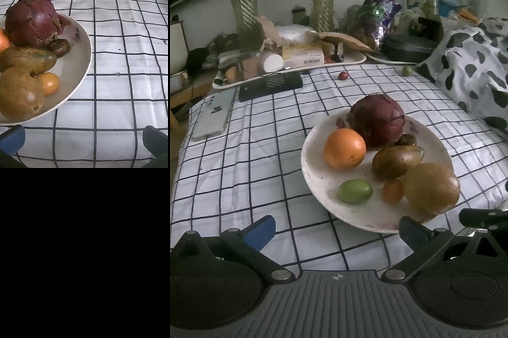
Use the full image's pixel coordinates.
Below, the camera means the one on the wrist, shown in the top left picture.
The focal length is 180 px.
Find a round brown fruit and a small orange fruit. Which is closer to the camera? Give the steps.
Round brown fruit: at (18, 93), depth ≈ 15.3 cm
Small orange fruit: at (50, 83), depth ≈ 20.8 cm
Comparison: 15.3 < 20.8
Closer to the camera: round brown fruit
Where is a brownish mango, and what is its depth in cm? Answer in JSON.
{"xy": [27, 60], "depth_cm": 20.1}
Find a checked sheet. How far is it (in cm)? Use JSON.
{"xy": [134, 60], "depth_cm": 25.6}
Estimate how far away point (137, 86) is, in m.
0.23
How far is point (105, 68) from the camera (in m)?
0.25
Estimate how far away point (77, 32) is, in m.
0.26
